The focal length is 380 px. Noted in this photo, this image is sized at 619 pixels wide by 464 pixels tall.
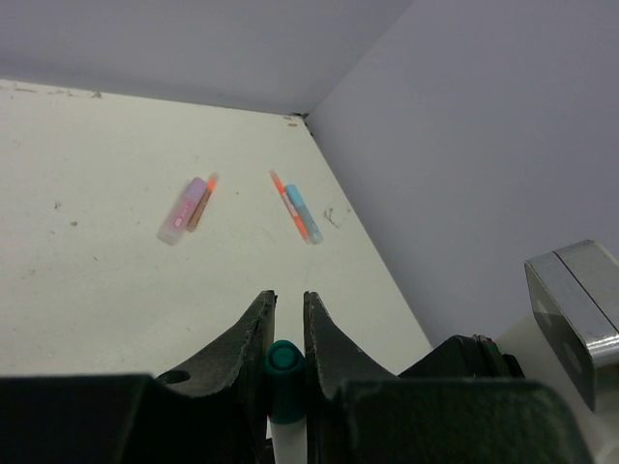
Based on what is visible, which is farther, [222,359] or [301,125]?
[301,125]

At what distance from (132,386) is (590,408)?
0.455 ft

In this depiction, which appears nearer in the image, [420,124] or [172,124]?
[172,124]

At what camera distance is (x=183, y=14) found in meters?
0.508

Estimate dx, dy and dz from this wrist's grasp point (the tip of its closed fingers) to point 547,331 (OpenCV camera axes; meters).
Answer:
(0.094, 0.011, -0.011)

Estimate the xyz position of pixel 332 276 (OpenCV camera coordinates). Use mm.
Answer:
(29, 73, 657)

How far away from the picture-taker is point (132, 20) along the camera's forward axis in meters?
0.479

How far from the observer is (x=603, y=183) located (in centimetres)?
57.9

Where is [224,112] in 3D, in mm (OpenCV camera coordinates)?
(-167, -226, 693)

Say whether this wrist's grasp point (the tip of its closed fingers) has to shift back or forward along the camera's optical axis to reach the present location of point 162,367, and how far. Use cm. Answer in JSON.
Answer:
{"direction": "forward", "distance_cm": 25.4}

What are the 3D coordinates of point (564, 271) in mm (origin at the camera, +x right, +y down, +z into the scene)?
(79, 12, 118)

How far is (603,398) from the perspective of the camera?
0.364ft

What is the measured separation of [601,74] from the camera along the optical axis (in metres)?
0.563

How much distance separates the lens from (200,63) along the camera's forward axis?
601 mm

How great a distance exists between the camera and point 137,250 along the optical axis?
17.70 inches

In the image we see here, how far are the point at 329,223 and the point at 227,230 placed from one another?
23.4 centimetres

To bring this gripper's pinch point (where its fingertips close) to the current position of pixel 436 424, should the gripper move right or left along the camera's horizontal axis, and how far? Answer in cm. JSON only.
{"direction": "right", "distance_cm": 1.9}

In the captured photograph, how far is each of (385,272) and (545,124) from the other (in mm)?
385

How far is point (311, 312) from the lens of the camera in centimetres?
11.6

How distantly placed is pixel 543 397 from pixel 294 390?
0.275ft

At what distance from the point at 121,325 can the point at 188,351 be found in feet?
0.255

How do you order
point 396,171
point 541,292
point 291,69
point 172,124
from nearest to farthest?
point 541,292, point 172,124, point 291,69, point 396,171

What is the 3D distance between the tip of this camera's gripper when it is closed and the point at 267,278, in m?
0.417

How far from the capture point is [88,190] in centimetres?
44.7

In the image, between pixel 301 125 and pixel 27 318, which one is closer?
pixel 27 318

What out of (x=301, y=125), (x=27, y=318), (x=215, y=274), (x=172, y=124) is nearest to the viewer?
(x=27, y=318)

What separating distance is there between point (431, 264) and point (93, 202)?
0.608m
